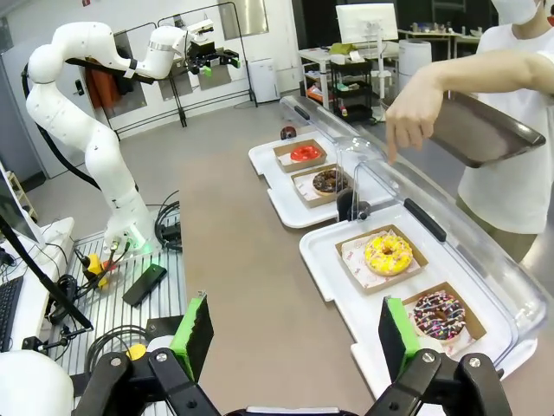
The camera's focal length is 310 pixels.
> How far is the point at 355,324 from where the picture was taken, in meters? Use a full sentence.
The point at 355,324 has a depth from the camera of 0.51 m.
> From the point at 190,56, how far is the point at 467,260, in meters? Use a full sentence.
The 3D distance between the point at 190,56 and the point at 467,260 comes to 0.88 m.
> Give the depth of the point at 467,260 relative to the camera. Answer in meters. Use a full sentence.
The camera is separated from the point at 467,260 by 0.35 m.
